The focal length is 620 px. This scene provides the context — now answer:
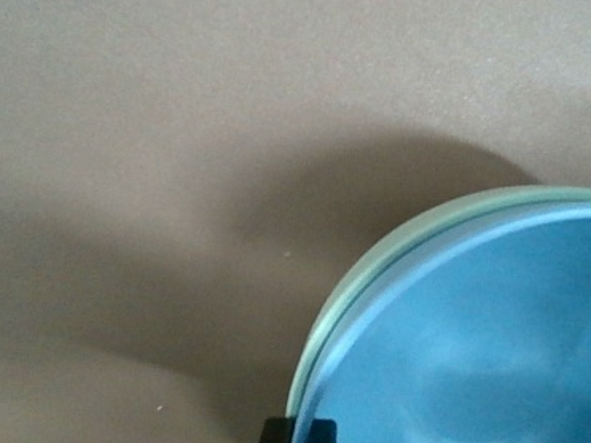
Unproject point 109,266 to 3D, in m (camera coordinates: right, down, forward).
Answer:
(-0.057, 0.014, 0.195)

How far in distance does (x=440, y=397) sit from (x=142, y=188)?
0.370ft

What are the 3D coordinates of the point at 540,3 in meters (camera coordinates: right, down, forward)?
(0.073, -0.065, 0.181)

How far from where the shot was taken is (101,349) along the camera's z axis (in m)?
0.20

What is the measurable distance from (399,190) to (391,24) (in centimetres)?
5.0

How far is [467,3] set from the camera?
0.18m

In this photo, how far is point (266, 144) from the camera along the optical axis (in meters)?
0.19

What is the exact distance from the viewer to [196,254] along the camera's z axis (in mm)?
196

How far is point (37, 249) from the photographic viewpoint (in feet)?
0.63

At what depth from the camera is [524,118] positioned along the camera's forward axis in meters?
0.19

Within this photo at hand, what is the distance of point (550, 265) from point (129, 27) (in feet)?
0.45

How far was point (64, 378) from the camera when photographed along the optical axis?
204 mm

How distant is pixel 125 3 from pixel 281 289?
0.313 ft

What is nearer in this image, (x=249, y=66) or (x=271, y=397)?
(x=249, y=66)

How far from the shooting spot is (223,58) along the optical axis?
180 millimetres

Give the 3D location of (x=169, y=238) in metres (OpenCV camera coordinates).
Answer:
(-0.038, 0.005, 0.194)

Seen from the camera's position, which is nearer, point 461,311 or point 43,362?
point 461,311

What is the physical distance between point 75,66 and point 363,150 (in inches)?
3.38

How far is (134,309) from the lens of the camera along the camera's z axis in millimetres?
199

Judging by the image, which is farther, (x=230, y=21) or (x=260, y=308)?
(x=260, y=308)

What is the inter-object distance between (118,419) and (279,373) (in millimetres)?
56
